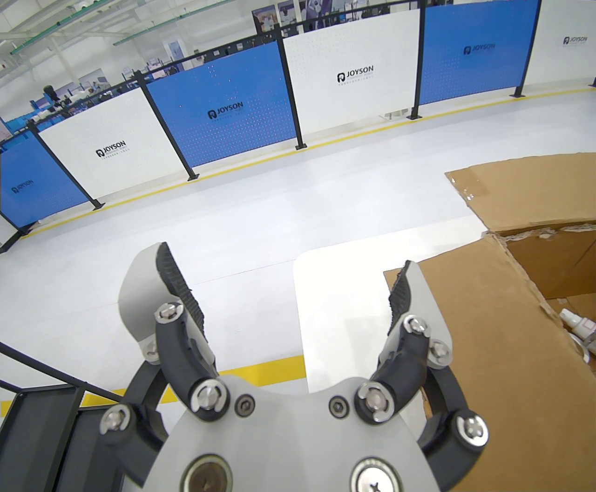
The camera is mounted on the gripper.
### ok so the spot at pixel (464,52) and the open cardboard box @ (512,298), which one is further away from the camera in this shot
the spot at pixel (464,52)

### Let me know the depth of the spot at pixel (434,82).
about 2.42 meters

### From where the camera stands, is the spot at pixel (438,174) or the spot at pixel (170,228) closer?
the spot at pixel (438,174)

